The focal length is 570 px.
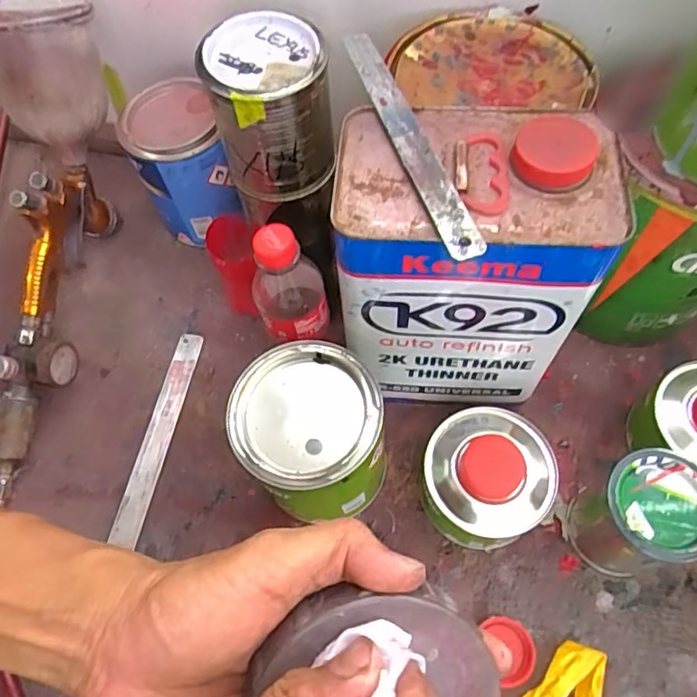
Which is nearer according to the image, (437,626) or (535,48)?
(437,626)

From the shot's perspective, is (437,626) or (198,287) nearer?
(437,626)

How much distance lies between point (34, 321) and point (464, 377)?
1.285 ft

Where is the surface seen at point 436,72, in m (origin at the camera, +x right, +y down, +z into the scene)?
(0.069, -0.215, 0.442)

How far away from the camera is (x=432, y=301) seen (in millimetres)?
369

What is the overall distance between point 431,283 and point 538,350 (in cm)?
12.1

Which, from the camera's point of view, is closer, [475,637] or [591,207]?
[475,637]

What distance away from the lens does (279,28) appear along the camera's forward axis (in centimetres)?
45.9

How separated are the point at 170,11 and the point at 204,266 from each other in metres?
0.251

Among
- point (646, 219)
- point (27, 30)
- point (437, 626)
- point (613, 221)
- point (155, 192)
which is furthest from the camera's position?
point (155, 192)

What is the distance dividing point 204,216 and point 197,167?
2.58 inches

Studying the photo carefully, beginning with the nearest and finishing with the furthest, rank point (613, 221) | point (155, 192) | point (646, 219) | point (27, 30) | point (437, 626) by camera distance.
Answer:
point (437, 626) < point (613, 221) < point (646, 219) < point (27, 30) < point (155, 192)

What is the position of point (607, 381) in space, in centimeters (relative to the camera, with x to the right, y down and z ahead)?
(24.7, 3.1, 54.2)

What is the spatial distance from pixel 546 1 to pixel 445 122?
0.740 ft

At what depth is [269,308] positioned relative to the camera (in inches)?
17.53

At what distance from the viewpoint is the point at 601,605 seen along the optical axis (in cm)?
45.3

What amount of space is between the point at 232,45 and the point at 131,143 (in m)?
0.139

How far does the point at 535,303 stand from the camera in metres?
0.362

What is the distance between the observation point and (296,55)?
1.473 feet

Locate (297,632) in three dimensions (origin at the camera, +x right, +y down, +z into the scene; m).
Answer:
(-0.020, 0.112, 0.224)

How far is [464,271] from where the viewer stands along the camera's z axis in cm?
33.8

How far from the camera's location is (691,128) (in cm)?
38.5

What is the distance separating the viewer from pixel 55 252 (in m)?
0.561
